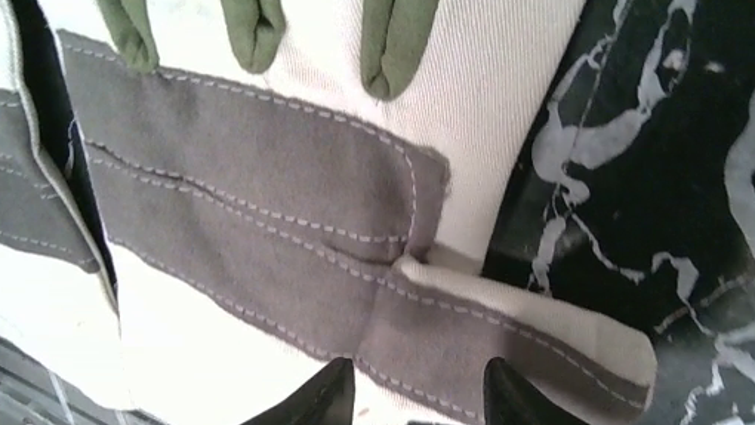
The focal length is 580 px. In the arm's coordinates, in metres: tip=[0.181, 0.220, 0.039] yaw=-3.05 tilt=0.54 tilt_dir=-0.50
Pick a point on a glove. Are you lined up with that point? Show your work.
Glove: at (304, 105)
Going straight down, the gripper lands at: (437, 346)
Error right in the picture ≈ -0.039 m
Error up in the picture ≈ 0.059 m
Picture right, in the arm's axes = (cos(yaw), sin(yaw)) = (cos(-3.05), sin(-3.05)) = (-0.996, -0.091)
Picture up, in the arm's axes = (-sin(yaw), cos(yaw)) = (0.091, -0.996)
Move = error right × picture right + error up × picture up = -0.039 × (-0.996, -0.091) + 0.059 × (0.091, -0.996) = (0.044, -0.055) m
Goal = tip + move = (0.181, 0.220) + (0.044, -0.055) = (0.225, 0.165) m
Distance to move = √(0.044² + (-0.055)²) = 0.070 m
Lined up (within 0.02 m)? 0.070 ≥ 0.02, so no
